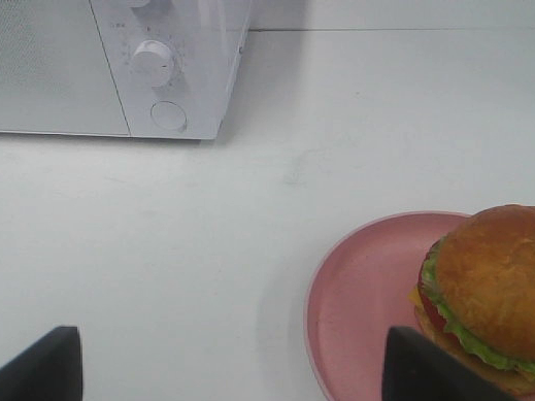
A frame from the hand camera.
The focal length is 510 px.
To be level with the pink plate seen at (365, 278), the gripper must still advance 25.9 centimetres.
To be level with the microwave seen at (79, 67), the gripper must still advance 41.0 centimetres.
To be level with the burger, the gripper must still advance 15.6 centimetres.
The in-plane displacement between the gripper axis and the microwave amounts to 13.7 centimetres left and 4.0 centimetres up.
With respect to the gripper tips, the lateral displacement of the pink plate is 10.7 centimetres right.
